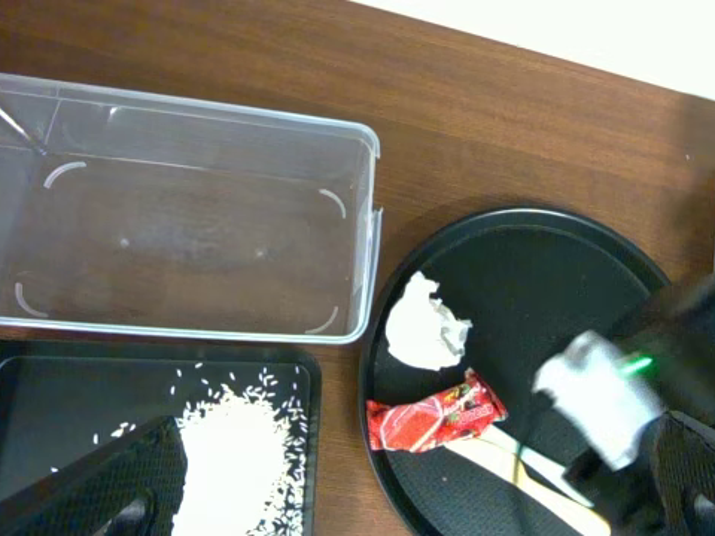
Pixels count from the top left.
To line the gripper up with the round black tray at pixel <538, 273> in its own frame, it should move 5 inches right and 6 inches down.
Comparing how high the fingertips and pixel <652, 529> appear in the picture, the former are higher.
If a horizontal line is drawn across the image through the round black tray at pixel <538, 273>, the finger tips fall below it.
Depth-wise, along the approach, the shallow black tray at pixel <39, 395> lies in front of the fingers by 9 inches.
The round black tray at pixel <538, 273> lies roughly 17 inches from the fingertips.
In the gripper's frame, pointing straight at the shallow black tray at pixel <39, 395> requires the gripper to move down.
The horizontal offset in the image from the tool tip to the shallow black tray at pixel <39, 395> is 12 inches left.
